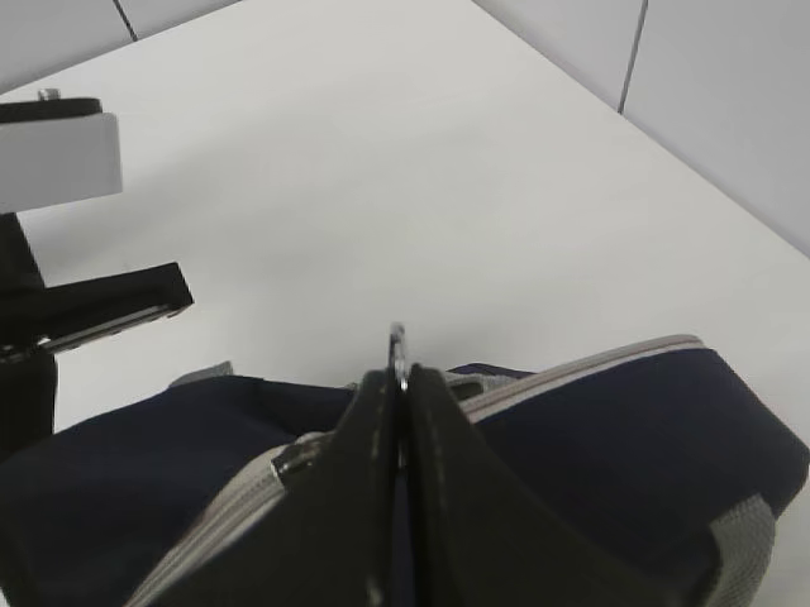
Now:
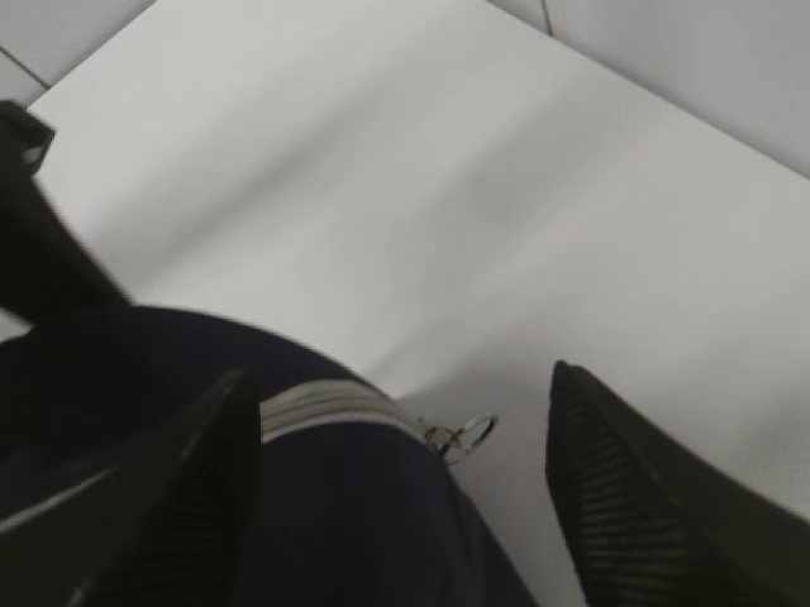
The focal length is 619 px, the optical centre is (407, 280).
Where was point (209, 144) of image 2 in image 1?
[301, 126]
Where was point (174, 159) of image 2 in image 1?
[264, 131]
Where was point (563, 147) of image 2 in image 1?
[619, 196]
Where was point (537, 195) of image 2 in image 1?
[597, 225]
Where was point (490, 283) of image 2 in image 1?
[558, 282]
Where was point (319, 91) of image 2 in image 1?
[409, 108]
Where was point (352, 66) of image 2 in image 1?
[440, 96]
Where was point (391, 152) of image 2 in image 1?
[474, 169]
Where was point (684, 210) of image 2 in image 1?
[710, 258]
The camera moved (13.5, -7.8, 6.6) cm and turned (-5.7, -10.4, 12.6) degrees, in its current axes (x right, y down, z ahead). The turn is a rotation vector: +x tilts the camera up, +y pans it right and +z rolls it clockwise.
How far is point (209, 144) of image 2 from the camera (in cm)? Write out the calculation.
Same point in image 1: (301, 126)
Lens distortion: small
Without the rotation = (301, 126) rotated by (5.7, 10.4, -12.6) degrees = (374, 78)
Shift in x = 374 - 209 = 165 px
Pixels from centre = 374 - 407 = -33 px
Depth = (focal length × move right - pixels from centre × move ahead) / shift = (619 × 13.5 - (-33) × 6.6) / 165 = (8356.5 - (-217.8)) / 165 = 8574.3 / 165 = 52.0 cm
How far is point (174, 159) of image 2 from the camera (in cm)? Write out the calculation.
Same point in image 1: (264, 131)
Lens distortion: small
Without the rotation = (264, 131) rotated by (5.7, 10.4, -12.6) degrees = (340, 93)
Shift in x = 340 - 174 = 166 px
Pixels from centre = 340 - 407 = -67 px
Depth = (focal length × move right - pixels from centre × move ahead) / shift = (619 × 13.5 - (-67) × 6.6) / 166 = (8356.5 - (-442.2)) / 166 = 8798.7 / 166 = 53.0 cm
